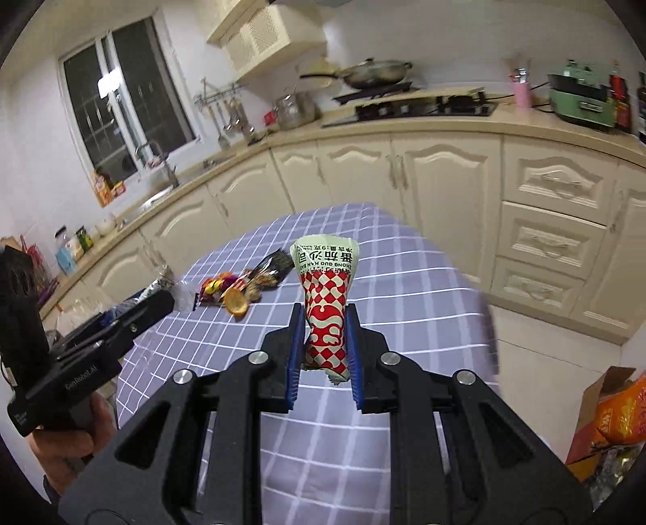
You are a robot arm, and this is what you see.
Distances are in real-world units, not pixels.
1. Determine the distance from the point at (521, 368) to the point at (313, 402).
94.3 cm
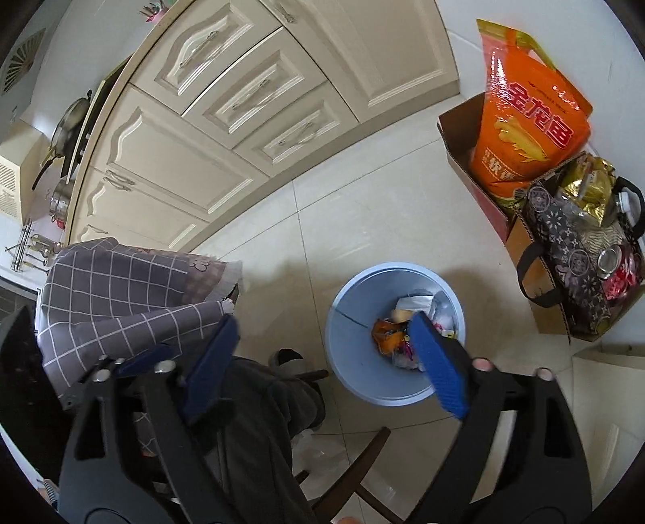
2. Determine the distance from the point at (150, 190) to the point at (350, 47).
89.4 cm
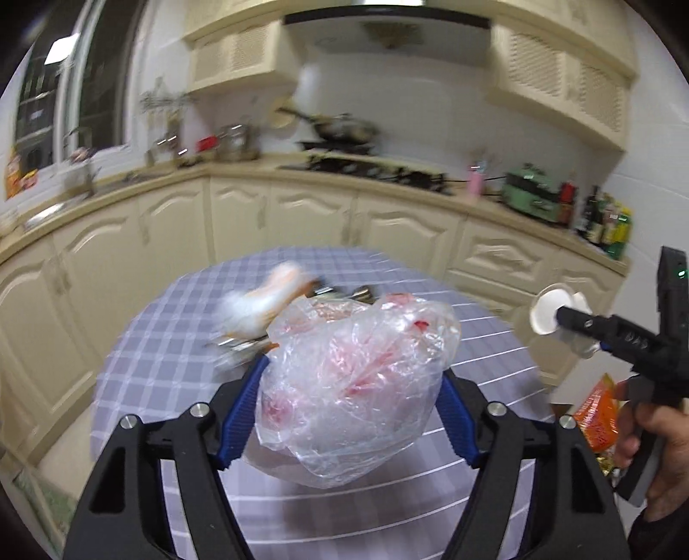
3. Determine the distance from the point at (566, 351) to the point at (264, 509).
135.3 cm
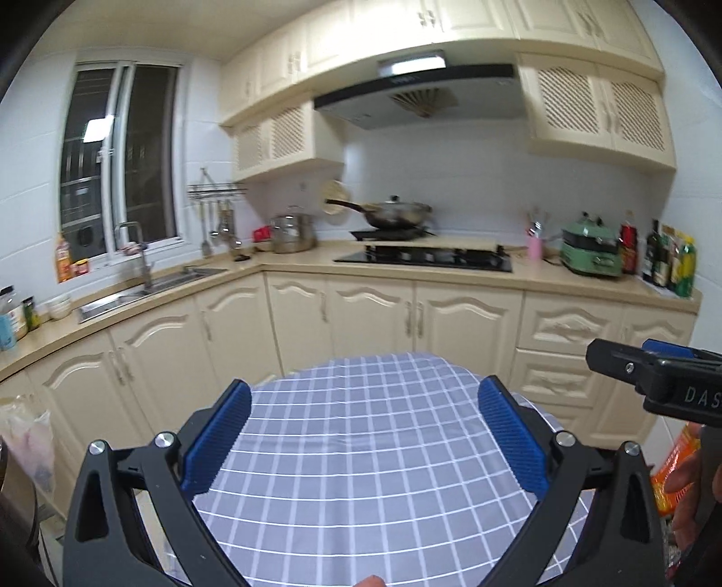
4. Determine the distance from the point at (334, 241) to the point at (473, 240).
95.6 cm
